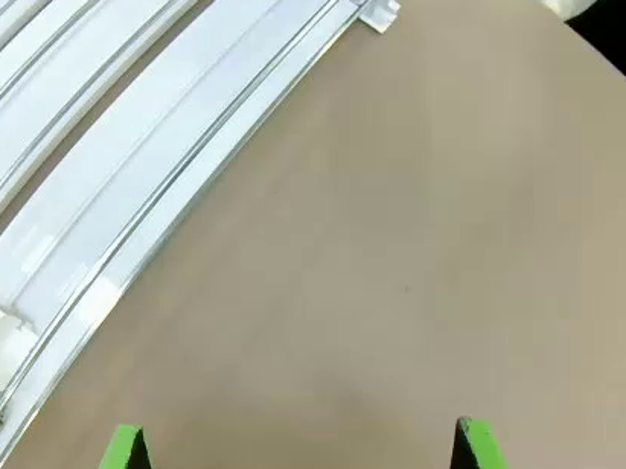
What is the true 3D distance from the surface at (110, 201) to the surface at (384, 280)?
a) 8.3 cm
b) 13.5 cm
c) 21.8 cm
b
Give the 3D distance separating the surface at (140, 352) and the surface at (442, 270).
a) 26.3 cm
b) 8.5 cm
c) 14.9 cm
c
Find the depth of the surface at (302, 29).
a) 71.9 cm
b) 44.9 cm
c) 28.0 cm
c
